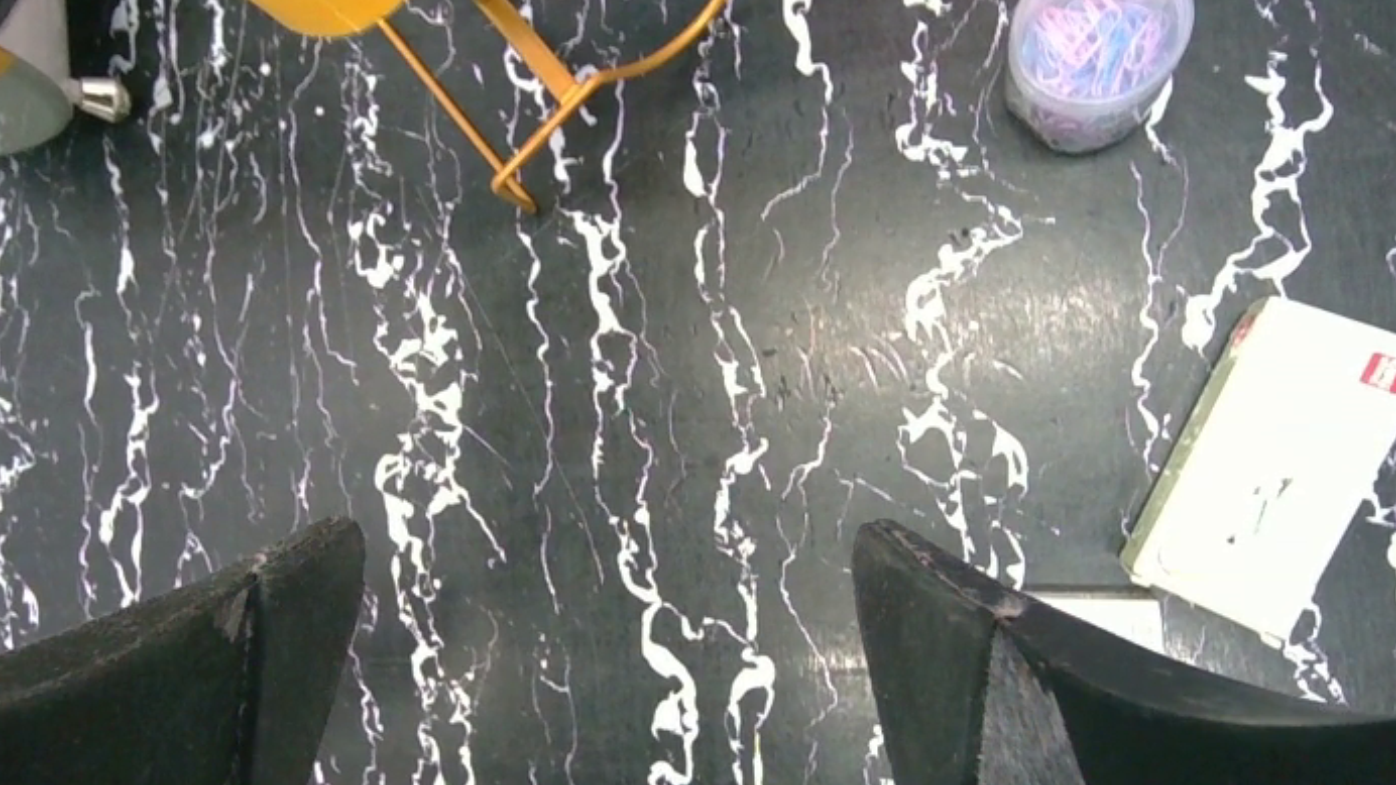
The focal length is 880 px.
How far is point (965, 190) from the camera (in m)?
0.376
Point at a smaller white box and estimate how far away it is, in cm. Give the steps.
Pixel: (1316, 388)
Opposite edges: (1203, 606), (1349, 320)
Size in the image = √((1349 − 1203)² + (606 − 320)²) = 321 px
True size ≈ 11.1 cm
Depth = focal length × true size ÷ size in the image = 880 × 11.1 ÷ 321 = 30.4 cm
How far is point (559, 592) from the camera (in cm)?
44.1
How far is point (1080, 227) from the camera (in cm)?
36.0
